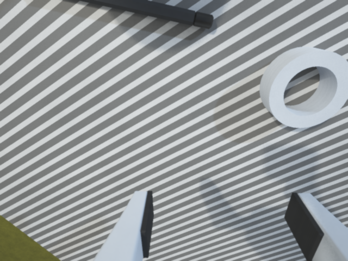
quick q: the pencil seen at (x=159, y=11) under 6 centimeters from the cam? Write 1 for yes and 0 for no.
0
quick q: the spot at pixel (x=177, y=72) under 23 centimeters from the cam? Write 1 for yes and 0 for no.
1
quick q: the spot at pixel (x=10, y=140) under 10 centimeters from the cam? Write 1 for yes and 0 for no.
0
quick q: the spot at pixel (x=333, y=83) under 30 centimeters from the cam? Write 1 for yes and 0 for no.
1
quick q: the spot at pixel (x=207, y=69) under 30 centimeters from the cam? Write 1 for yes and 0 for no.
1
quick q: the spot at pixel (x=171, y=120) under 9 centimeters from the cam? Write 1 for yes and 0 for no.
0
